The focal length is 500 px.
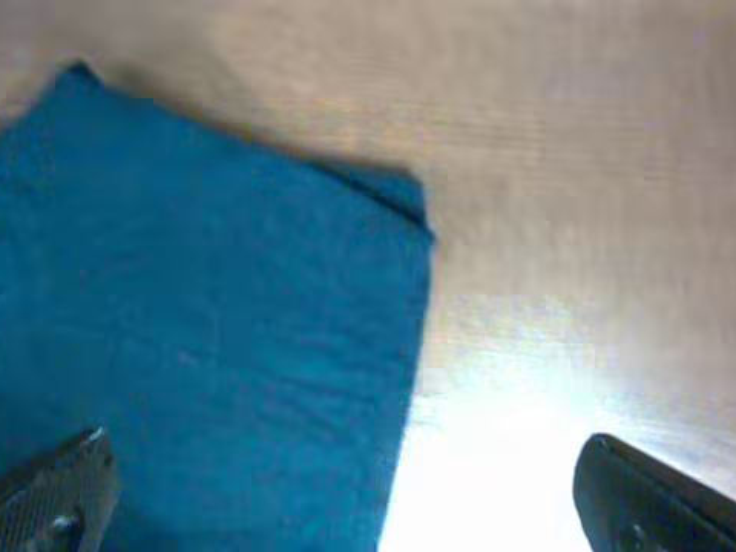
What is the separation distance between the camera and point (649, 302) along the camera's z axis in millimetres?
313

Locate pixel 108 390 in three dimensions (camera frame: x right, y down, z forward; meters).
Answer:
(-0.159, 0.070, 0.297)

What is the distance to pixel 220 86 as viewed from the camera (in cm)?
29.4

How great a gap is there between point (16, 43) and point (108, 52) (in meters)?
0.06

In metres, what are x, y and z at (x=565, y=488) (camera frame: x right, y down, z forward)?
(0.123, 0.133, 0.316)

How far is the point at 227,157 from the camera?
292 millimetres

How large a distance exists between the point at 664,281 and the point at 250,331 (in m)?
0.26

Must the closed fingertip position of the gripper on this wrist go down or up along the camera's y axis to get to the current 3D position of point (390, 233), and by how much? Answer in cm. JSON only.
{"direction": "up", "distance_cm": 6.0}

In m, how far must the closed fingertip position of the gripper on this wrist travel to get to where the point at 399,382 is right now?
0.22

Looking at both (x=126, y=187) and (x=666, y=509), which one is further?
(x=126, y=187)

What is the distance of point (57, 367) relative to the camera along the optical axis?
0.965 feet

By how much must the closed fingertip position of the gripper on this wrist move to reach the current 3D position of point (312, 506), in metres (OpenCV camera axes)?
(-0.030, 0.108, 0.211)

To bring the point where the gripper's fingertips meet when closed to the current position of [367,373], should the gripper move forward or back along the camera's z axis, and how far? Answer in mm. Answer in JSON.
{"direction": "forward", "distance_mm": 211}

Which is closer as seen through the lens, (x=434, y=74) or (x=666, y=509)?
(x=666, y=509)

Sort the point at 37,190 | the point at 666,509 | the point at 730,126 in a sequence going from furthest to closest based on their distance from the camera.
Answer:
1. the point at 730,126
2. the point at 37,190
3. the point at 666,509

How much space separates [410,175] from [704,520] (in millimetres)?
255

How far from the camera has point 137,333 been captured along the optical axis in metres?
0.30

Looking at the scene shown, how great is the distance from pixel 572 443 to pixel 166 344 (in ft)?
0.85

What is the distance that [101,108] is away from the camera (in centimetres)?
28.5

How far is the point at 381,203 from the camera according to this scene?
302mm

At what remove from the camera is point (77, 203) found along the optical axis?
289mm

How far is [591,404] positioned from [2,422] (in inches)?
14.35

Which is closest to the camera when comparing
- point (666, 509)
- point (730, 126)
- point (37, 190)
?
point (666, 509)

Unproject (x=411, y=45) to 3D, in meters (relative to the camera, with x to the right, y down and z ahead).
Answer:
(0.026, -0.139, 0.299)

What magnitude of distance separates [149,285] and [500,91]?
0.797 feet

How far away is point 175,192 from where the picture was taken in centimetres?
29.2

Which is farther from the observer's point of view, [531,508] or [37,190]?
[531,508]
